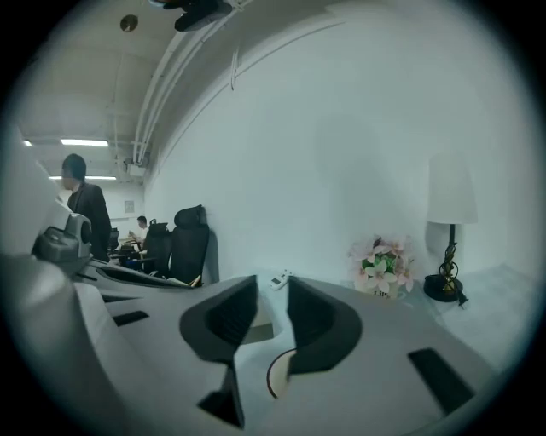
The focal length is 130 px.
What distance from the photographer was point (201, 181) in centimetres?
90.9

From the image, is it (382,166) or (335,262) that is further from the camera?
(335,262)

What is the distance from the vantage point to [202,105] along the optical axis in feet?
3.158

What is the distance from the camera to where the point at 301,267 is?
500mm

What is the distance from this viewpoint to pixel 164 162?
1.690 metres

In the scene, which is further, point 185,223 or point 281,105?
point 185,223

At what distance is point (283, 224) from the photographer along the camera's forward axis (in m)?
0.538

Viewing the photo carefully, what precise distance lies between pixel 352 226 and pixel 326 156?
0.876ft

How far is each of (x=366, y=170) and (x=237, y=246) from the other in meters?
0.697

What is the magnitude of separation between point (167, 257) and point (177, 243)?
467 millimetres

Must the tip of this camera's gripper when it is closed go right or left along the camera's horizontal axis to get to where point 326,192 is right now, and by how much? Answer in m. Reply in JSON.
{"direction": "right", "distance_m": 0.191}

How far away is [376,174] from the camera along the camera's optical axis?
1.120 ft

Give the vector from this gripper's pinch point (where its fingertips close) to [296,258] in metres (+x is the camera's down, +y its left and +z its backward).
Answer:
(0.122, -0.098, -0.406)

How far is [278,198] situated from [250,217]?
7.35 inches

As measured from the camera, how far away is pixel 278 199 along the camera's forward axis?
0.547 metres

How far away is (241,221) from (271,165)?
33.1cm

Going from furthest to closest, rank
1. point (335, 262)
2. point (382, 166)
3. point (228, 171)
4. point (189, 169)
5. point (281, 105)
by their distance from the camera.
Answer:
point (189, 169), point (228, 171), point (281, 105), point (335, 262), point (382, 166)

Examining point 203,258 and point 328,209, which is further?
point 203,258

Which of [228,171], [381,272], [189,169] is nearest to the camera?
[381,272]

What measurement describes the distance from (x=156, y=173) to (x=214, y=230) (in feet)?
8.445

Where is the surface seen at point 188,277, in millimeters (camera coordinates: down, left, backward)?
(439, 618, -775)

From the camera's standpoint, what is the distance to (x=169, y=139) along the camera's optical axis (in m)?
1.602

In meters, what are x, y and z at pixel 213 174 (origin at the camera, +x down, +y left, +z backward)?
(-0.287, 0.414, -0.813)

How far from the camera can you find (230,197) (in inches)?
28.38

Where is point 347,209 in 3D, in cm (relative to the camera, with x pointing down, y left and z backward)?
(-2.1, -24.6, -40.0)

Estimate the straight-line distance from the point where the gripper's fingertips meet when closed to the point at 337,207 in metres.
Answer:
0.394

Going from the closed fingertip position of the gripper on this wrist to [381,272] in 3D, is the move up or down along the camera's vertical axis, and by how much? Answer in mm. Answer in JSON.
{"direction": "down", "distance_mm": 65}
